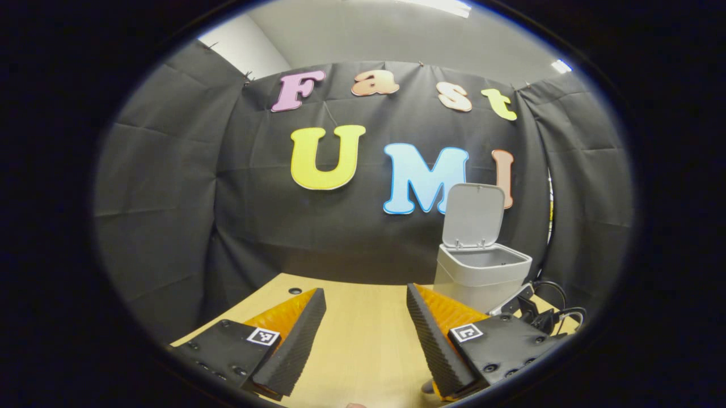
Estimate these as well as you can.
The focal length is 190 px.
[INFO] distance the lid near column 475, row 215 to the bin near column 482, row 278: 0.271 m.
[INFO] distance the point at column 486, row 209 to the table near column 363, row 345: 0.611 m.
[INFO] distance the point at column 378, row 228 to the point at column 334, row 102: 0.773 m.
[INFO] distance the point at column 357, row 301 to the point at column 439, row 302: 0.652 m.
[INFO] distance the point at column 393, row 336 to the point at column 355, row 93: 1.238 m.
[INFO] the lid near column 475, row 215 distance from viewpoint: 0.503 m.
